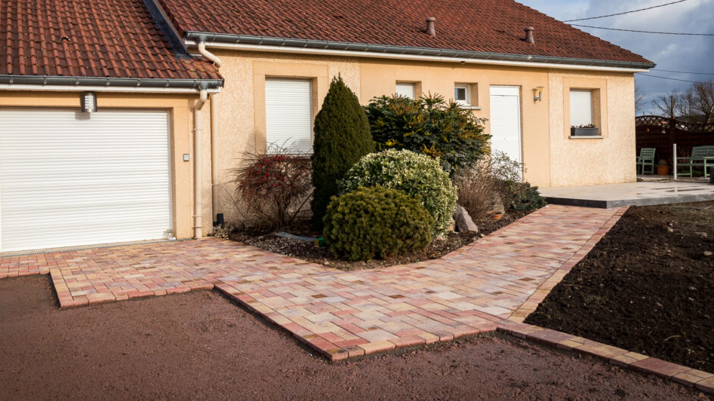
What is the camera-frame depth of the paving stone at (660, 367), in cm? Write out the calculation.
Edges: (631, 364), (690, 368)
Actual span across the view ≈ 37.8 cm
Span in pixels = √((690 − 631)² + (368 − 364)²) = 59 px
Focal length ≈ 570 px
Depth = focal length × actual span / span in pixels = 570 × 37.8 / 59 = 365.2 cm
